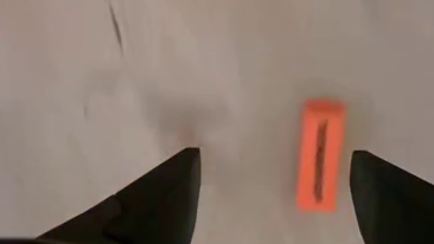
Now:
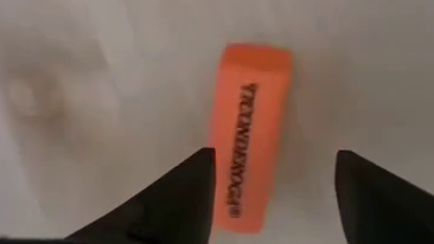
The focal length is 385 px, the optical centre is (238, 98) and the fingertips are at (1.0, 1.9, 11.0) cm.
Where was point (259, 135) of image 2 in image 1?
[330, 151]
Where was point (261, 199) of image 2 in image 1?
[334, 192]
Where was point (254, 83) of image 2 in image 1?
[325, 119]
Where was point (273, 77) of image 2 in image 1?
[336, 116]
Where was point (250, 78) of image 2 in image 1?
[323, 117]
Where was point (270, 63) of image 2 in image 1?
[334, 108]
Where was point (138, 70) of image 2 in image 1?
[250, 119]
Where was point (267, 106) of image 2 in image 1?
[334, 133]
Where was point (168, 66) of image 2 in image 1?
[269, 115]
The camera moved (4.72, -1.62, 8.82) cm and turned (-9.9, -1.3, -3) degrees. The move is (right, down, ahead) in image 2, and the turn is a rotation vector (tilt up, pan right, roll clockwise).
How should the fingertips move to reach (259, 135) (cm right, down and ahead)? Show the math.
In image 1: (330, 151)
Lens distortion: small
Without the rotation = (330, 151) rotated by (9.9, 1.3, 3) degrees = (337, 89)
Shift in x = 337 − 259 = 78 px
Pixels from centre = 337 − 238 = 99 px
Depth = (focal length × move right − pixels from centre × move ahead) ÷ shift = (385 × 4.72 − 99 × 8.82) ÷ 78 = (1817.2 − 873.18) ÷ 78 = 944.02 ÷ 78 = 12.1 cm
Right of the camera = (x − centre x) × depth ÷ focal length = (259 − 238) × 12.1 ÷ 385 = 0.7 cm
Down from the camera = (y − centre y) × depth ÷ focal length = (135 − 98) × 12.1 ÷ 385 = 1.2 cm
Offset = (right, down, depth) − fingertips = (0.7, 1.2, 12.1) − (1.0, 1.9, 11.0) = (-0.3, -0.7, 1.1) cm
Between the fingers? maybe
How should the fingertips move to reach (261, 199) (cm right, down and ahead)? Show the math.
In image 1: (334, 192)
Lens distortion: small
Without the rotation = (334, 192) rotated by (9.9, 1.3, 3) degrees = (337, 129)
Shift in x = 337 − 261 = 76 px
Pixels from centre = 337 − 238 = 99 px
Depth = (focal length × move right − pixels from centre × move ahead) ÷ shift = (385 × 4.72 − 99 × 8.82) ÷ 76 = (1817.2 − 873.18) ÷ 76 = 944.02 ÷ 76 = 12.4 cm
Right of the camera = (x − centre x) × depth ÷ focal length = (261 − 238) × 12.4 ÷ 385 = 0.7 cm
Down from the camera = (y − centre y) × depth ÷ focal length = (199 − 98) × 12.4 ÷ 385 = 3.3 cm
Offset = (right, down, depth) − fingertips = (0.7, 3.3, 12.4) − (1.0, 1.9, 11.0) = (-0.3, 1.4, 1.4) cm
Between the fingers? no
